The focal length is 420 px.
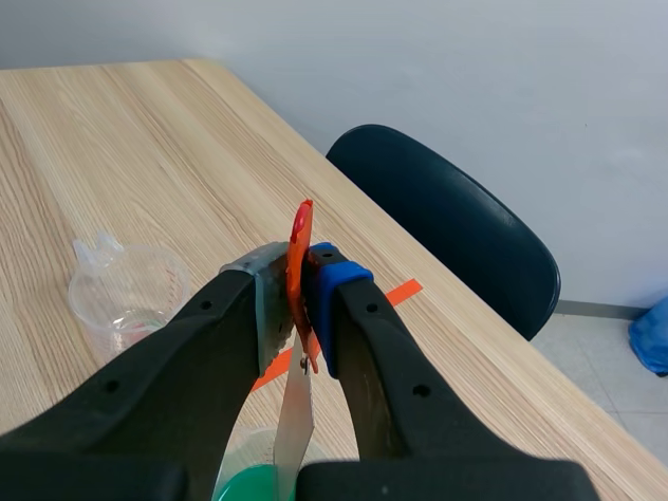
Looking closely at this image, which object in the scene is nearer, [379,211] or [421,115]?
[379,211]

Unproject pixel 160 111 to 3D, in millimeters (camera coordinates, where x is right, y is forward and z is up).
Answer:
(-286, 680, 229)

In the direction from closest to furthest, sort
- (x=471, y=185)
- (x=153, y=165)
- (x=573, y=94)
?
(x=153, y=165)
(x=471, y=185)
(x=573, y=94)

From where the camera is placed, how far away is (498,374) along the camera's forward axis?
1.592ft

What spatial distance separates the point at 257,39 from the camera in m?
0.823

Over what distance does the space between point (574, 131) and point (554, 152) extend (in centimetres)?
6.8

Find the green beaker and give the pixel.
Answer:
(244, 489)

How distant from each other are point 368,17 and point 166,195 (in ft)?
1.782

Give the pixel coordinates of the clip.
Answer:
[300, 246]

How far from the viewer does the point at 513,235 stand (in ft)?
1.906

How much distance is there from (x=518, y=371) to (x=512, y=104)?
70.3 centimetres

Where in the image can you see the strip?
(275, 368)

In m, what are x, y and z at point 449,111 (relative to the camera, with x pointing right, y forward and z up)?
(0.272, 0.965, 0.327)

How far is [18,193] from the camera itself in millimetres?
493

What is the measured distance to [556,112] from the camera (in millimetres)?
983

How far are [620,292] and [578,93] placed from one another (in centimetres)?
97.2

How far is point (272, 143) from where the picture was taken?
0.697m

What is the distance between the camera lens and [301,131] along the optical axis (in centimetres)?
97.8

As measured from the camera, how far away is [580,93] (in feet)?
3.111

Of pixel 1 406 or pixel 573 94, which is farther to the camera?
pixel 573 94
